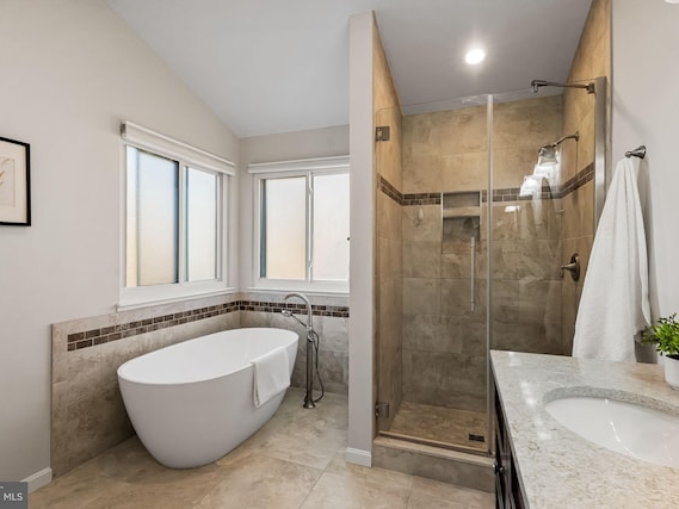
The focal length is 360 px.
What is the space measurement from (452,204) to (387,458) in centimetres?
165

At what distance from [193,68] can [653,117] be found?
275 centimetres

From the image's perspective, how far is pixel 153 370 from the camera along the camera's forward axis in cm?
232

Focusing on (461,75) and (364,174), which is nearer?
(364,174)

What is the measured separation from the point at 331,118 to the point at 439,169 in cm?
113

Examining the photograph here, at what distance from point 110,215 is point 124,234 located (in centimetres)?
18

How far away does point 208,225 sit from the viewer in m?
3.24

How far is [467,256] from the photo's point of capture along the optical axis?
7.89 ft

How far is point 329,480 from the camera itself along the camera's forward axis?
76.6 inches

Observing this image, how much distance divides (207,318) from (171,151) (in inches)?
55.2

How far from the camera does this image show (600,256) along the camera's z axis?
5.27 ft

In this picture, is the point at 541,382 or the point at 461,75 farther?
the point at 461,75

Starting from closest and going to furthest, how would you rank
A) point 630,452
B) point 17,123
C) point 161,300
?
point 630,452, point 17,123, point 161,300

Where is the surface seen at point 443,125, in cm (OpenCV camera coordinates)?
(71, -89, 247)

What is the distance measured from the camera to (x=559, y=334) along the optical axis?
7.06ft

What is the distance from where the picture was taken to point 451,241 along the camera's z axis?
96.6 inches

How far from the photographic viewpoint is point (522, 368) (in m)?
1.17

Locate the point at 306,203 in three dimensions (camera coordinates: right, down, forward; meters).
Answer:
(-0.32, -0.49, 3.34)

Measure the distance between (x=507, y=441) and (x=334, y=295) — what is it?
7.38ft

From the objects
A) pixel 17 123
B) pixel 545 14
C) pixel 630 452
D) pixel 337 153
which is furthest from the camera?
pixel 337 153

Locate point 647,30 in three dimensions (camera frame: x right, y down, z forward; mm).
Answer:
(1217, -889, 1452)

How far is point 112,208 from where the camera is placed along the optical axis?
2.23 meters

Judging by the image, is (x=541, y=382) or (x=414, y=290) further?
(x=414, y=290)
